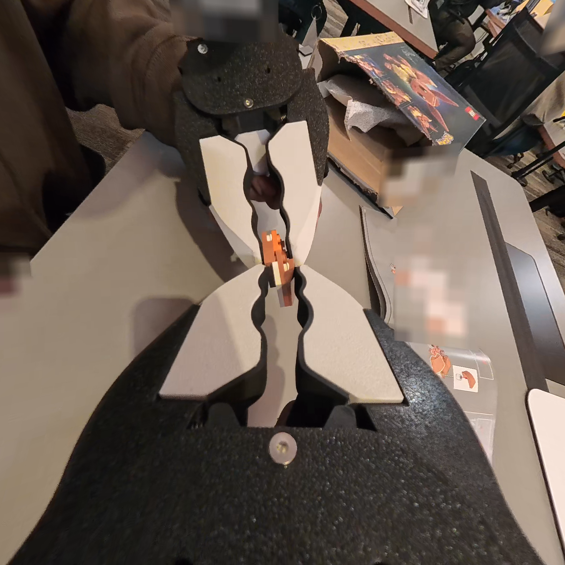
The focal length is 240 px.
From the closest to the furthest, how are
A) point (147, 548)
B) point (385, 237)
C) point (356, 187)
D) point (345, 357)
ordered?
point (147, 548) → point (345, 357) → point (385, 237) → point (356, 187)

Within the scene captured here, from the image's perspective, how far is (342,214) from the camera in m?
0.33

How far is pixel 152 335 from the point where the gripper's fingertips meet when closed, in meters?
0.12

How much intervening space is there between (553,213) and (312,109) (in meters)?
4.52

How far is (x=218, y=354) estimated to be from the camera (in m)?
0.07

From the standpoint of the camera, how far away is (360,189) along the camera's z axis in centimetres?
36.6

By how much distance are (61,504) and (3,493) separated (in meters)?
0.17

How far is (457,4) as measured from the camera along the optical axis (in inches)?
103.95

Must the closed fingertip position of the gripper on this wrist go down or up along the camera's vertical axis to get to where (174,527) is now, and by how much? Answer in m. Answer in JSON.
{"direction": "down", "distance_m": 0.049}

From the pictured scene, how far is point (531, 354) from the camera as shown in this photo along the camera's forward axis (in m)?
0.35

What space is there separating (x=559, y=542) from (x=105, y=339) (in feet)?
1.60

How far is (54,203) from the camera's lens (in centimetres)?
22.3

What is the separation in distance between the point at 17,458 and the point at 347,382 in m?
0.20

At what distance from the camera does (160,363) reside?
0.07 metres

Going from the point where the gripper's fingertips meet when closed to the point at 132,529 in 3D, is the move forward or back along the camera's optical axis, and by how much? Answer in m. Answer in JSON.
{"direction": "back", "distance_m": 0.105}

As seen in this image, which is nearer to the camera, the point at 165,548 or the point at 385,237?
the point at 165,548

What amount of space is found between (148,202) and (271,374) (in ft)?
0.67

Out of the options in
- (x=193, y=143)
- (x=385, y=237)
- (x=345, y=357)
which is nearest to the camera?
(x=345, y=357)

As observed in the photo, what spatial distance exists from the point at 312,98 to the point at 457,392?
0.28 m

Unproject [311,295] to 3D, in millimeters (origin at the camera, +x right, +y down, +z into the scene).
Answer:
(12, 6, 102)

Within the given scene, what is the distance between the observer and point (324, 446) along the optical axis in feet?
0.17

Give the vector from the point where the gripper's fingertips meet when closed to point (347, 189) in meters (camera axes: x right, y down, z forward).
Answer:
(0.097, -0.132, 0.210)

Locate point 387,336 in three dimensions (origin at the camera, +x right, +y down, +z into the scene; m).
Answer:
(0.037, 0.019, 0.083)

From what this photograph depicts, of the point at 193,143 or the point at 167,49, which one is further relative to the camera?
the point at 167,49

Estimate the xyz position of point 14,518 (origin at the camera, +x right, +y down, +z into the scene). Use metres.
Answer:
(-0.149, 0.131, 0.132)

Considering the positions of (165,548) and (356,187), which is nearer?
(165,548)

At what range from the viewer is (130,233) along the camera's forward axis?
216mm
